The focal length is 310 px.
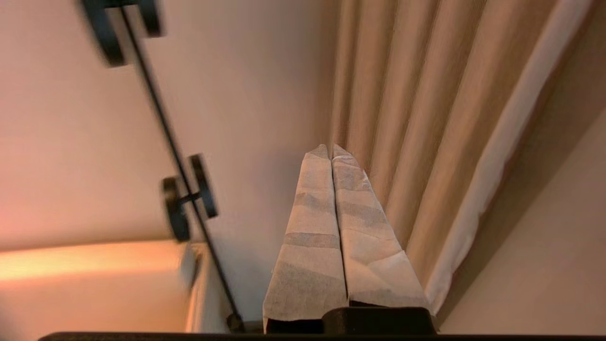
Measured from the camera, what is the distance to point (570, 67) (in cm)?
29.8

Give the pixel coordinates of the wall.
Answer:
(255,85)

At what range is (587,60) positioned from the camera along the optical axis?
28.6cm

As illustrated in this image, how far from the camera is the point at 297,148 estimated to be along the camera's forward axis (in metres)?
0.88
